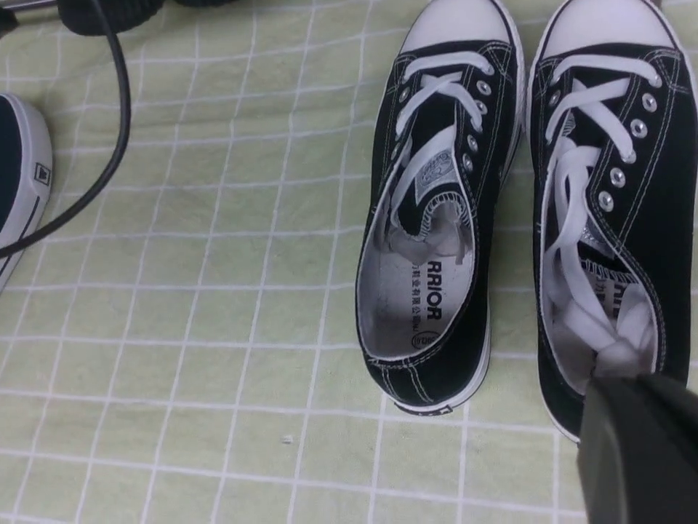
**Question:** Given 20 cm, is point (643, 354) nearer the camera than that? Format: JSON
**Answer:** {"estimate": false}

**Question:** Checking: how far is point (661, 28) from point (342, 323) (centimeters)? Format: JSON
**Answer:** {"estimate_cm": 25.0}

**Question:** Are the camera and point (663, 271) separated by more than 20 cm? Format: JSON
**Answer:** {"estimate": true}

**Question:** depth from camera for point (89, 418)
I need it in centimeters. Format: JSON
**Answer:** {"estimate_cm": 44.5}

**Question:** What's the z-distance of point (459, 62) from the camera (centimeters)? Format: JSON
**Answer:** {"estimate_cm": 38.4}

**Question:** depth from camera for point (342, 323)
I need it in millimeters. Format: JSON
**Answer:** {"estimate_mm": 410}

